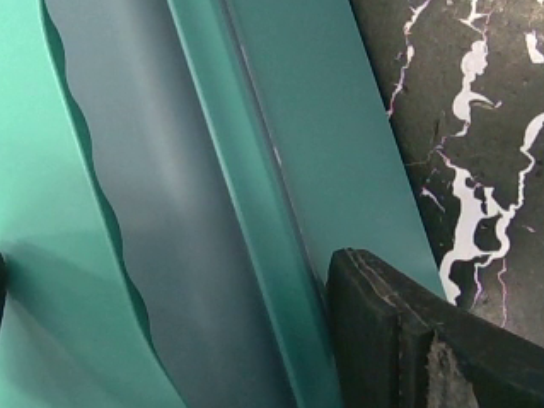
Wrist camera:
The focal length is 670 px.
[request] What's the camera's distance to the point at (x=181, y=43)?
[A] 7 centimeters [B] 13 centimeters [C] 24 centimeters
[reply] B
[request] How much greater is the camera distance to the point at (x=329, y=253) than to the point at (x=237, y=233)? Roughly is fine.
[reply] 3 centimeters
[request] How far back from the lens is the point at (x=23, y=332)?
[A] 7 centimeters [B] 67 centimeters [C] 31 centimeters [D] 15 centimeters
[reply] D
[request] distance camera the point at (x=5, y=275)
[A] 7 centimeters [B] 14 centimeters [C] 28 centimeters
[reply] B
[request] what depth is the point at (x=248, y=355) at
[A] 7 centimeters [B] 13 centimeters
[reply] B
